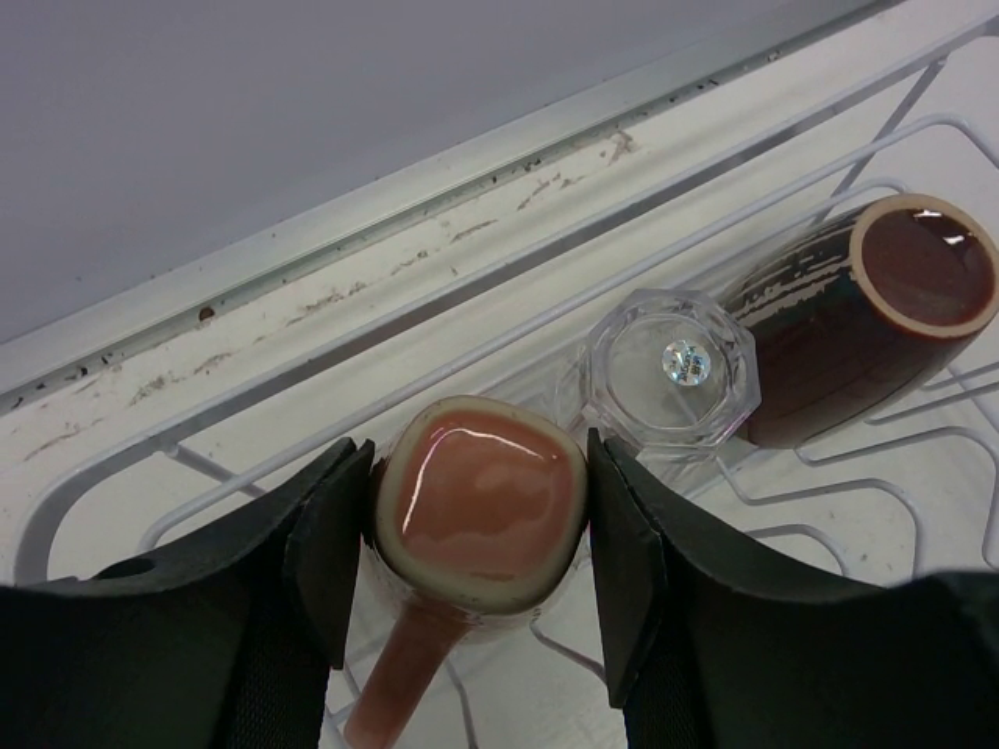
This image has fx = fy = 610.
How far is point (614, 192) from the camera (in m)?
0.281
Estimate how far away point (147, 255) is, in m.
0.253
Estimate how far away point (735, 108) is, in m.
0.299
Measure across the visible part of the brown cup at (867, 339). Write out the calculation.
True size ≈ 5.4 cm
Edge pixels: (811, 231), (898, 399)
Size in the image = √((898 - 811)² + (399 - 231)²) = 189 px
